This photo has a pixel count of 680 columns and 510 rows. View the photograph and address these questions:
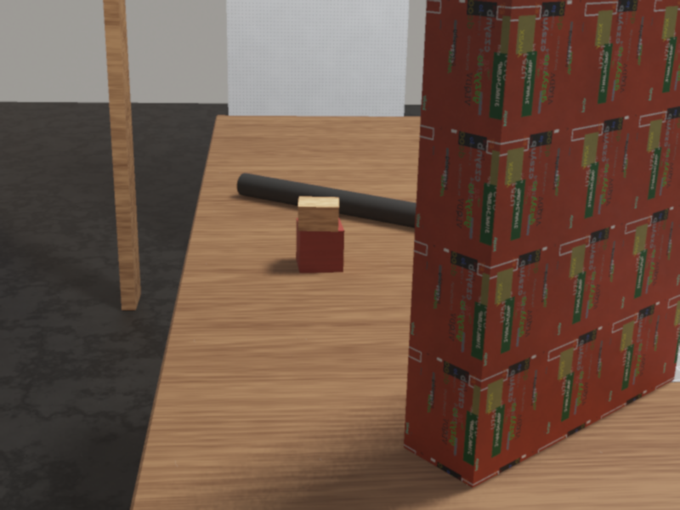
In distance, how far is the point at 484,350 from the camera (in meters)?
0.462

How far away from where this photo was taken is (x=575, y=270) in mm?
497

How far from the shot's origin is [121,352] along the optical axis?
2.123 meters

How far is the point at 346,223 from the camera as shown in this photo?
92.4 cm

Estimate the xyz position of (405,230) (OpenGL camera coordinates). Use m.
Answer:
(0.065, 0.024, -0.908)

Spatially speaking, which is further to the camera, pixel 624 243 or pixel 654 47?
pixel 624 243

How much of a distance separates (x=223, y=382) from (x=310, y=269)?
8.30 inches

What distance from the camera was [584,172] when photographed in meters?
0.478

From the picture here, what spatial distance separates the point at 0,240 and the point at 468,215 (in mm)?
2647

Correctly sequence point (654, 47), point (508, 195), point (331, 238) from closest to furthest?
point (508, 195), point (654, 47), point (331, 238)

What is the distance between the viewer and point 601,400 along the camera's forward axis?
0.554 meters

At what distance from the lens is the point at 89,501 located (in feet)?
5.154

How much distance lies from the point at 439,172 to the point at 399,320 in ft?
0.839

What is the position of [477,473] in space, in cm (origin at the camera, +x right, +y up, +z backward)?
(7.2, -11.5, -48.7)

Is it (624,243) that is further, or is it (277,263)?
(277,263)

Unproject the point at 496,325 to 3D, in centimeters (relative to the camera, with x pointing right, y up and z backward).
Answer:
(7.8, -3.6, -46.3)

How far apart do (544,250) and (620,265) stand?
0.077 metres

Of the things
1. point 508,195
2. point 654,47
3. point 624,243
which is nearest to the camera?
point 508,195

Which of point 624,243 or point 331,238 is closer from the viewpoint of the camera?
point 624,243

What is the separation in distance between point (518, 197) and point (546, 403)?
0.132m

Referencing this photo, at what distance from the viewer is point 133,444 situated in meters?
1.749

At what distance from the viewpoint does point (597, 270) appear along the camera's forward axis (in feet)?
1.681

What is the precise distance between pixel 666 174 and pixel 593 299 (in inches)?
3.42
